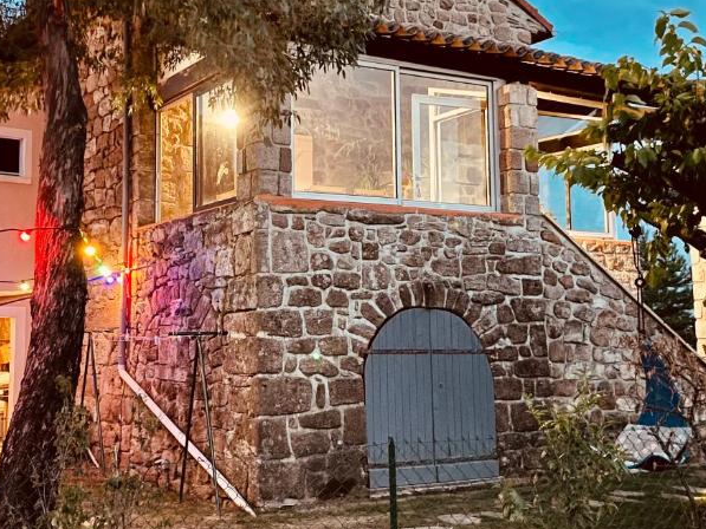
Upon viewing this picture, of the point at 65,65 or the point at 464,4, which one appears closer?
the point at 65,65

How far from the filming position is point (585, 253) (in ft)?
31.2

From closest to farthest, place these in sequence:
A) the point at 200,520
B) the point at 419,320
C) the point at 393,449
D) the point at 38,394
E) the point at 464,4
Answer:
the point at 393,449 < the point at 38,394 < the point at 200,520 < the point at 419,320 < the point at 464,4

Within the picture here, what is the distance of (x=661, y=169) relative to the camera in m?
5.92

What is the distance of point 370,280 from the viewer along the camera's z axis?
26.0 ft

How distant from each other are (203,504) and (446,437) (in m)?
2.30

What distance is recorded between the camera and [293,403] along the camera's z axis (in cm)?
737

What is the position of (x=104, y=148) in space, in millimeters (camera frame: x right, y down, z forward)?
(-2901, -1361, 10131)

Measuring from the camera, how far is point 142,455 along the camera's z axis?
8834 mm

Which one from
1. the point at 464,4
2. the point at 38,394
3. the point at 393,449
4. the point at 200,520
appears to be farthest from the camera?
the point at 464,4

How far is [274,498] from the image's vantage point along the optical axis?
23.6 feet

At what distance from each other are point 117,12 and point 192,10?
1.38m

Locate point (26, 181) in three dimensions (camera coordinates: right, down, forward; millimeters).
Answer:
(-4287, -1094, 11315)

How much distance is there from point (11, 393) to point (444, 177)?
617 centimetres

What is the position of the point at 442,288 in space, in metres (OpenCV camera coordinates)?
(0.82, 0.22, 8.31)

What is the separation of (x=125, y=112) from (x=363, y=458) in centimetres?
433

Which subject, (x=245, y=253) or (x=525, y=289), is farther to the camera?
(x=525, y=289)

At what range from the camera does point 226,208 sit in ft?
25.9

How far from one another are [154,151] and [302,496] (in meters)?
4.17

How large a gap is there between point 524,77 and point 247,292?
3782mm

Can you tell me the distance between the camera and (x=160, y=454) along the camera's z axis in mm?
8540

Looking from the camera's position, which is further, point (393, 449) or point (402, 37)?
point (402, 37)

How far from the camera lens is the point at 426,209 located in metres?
8.33
